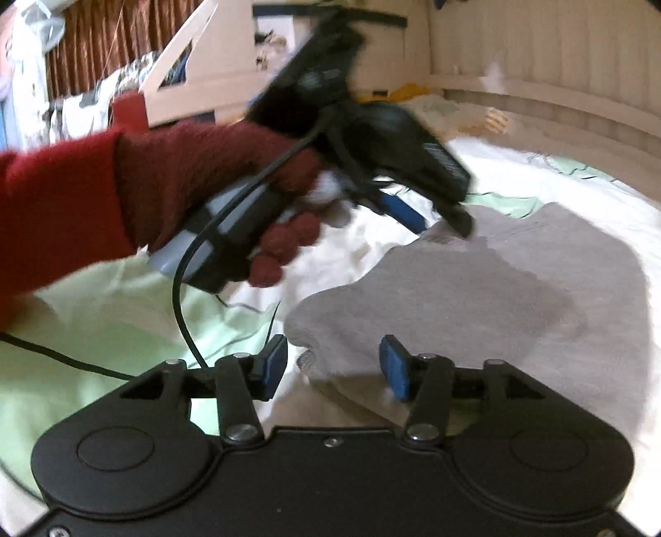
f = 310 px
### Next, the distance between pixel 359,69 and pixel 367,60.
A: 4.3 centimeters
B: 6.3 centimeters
B

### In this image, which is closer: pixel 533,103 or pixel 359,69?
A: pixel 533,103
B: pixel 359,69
A

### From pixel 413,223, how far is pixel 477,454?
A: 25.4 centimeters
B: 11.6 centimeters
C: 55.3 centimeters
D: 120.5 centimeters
A

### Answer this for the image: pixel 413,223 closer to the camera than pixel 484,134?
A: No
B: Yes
B

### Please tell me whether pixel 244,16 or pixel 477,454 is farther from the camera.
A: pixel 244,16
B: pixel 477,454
A

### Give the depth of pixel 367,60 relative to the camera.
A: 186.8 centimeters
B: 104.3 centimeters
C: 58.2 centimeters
B

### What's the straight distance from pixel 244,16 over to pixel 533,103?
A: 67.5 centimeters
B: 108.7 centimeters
B

